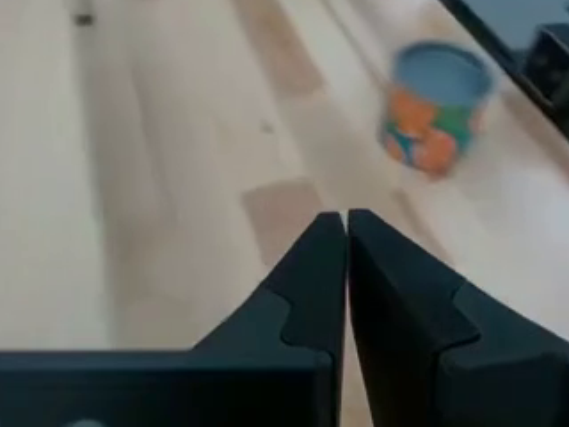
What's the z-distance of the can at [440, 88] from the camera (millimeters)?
345mm.

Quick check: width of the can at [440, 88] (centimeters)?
6.0cm.

